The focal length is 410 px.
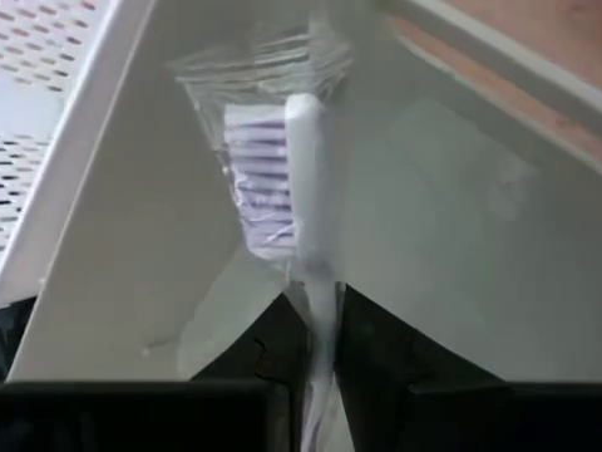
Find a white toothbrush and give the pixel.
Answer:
[301,188]

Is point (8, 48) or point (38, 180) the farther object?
point (8, 48)

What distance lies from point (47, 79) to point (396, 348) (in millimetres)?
258

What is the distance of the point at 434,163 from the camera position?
0.467ft

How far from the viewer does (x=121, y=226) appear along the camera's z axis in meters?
0.13

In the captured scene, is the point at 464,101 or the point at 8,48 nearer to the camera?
the point at 464,101

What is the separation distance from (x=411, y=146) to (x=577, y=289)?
0.218 ft

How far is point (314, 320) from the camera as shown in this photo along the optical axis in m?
0.09

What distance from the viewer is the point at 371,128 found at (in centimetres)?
15.4

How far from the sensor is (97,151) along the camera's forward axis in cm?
10.7

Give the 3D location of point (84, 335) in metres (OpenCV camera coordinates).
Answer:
(-0.083, 0.042, 0.149)

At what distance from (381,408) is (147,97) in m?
0.09

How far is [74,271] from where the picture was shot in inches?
5.07

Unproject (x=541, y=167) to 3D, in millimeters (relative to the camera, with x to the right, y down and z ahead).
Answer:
(72, -17, 125)

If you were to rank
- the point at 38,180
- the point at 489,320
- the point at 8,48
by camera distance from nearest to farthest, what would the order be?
1. the point at 38,180
2. the point at 489,320
3. the point at 8,48

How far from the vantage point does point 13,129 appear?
223 mm

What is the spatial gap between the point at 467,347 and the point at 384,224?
0.05m

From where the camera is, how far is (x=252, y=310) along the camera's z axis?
0.18m
